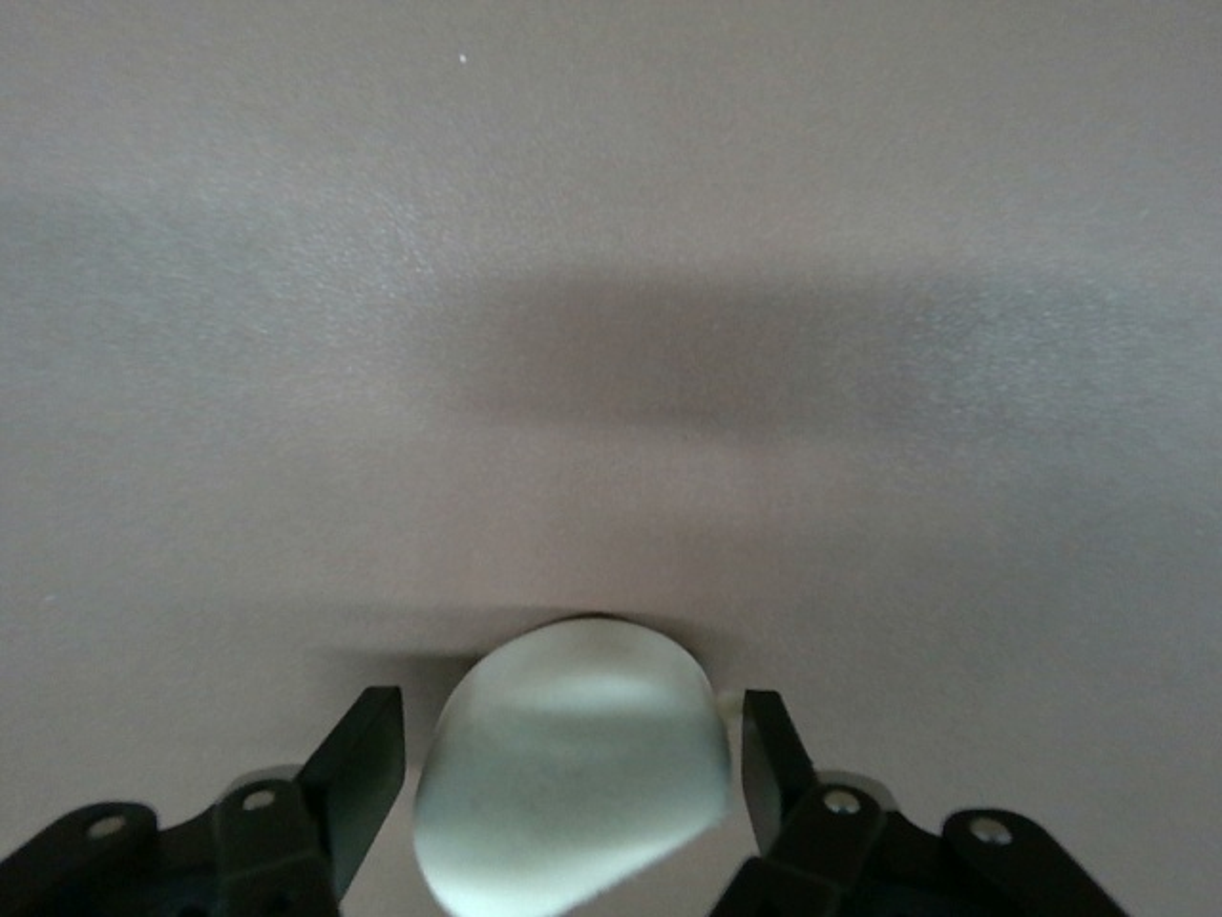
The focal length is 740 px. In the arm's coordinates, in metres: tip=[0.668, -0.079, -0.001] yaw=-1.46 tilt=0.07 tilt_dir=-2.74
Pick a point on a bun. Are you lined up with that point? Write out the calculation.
Bun: at (575, 770)
Going straight down, the gripper lands at: (570, 746)
Offset right in the picture ≈ 0.002 m
Offset up in the picture ≈ 0.013 m, after correcting for the viewing angle (in raw pixels, the point is below the landing spot)
Picture right, in the arm's axes = (cos(yaw), sin(yaw)) = (cos(-1.46), sin(-1.46)) = (0.111, -0.994)
Picture up, in the arm's axes = (-sin(yaw), cos(yaw)) = (0.994, 0.111)
Move = offset right × picture right + offset up × picture up = 0.002 × (0.111, -0.994) + 0.013 × (0.994, 0.111) = (0.013, -0.001) m
New position = tip + move = (0.668, -0.079) + (0.013, -0.001) = (0.681, -0.080) m
Length of the move = √(0.013² + (-0.001)²) = 0.013 m
Lined up (within 0.02 m)? 0.013 < 0.02, so yes
